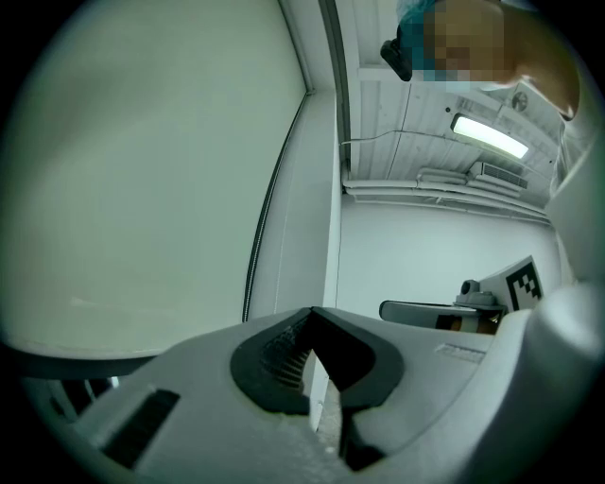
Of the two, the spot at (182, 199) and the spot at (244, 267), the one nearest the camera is the spot at (182, 199).
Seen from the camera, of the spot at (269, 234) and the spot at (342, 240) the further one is the spot at (342, 240).
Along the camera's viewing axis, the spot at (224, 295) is 12 inches out.
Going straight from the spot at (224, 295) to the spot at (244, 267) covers 4 inches.
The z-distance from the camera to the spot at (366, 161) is 64 inches.
